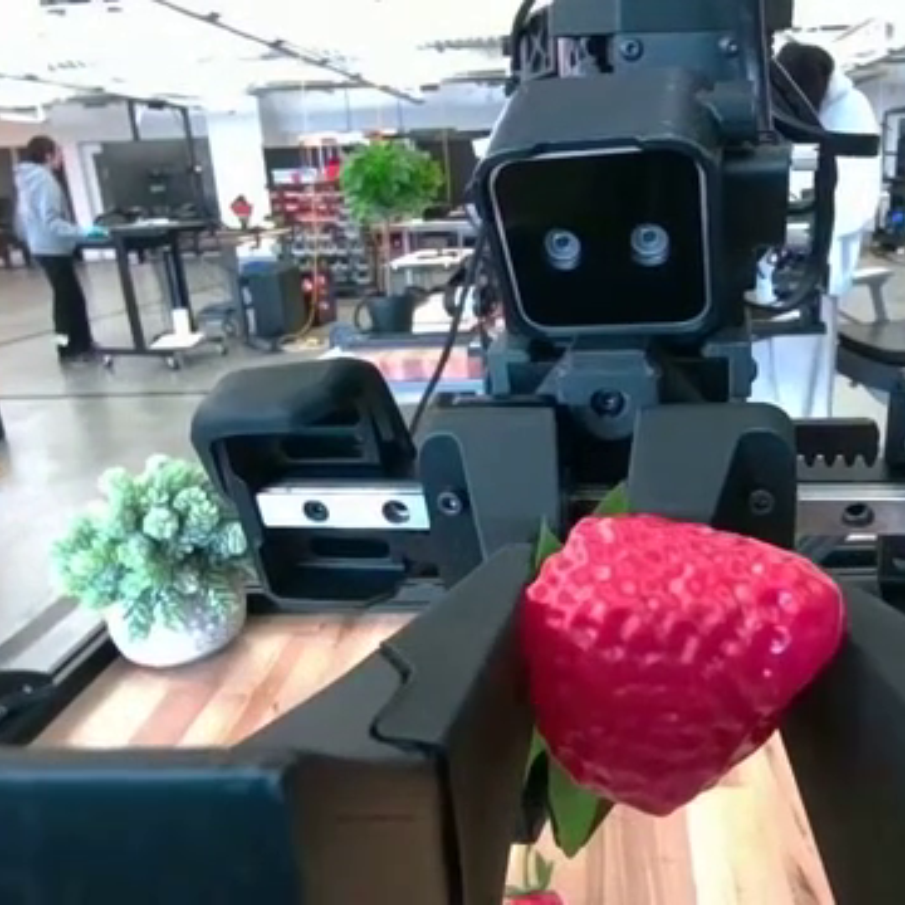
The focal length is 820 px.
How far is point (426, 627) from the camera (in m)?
0.08
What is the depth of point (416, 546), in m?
0.19
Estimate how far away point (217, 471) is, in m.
0.18
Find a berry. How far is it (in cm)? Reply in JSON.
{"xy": [677, 647], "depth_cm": 8.0}
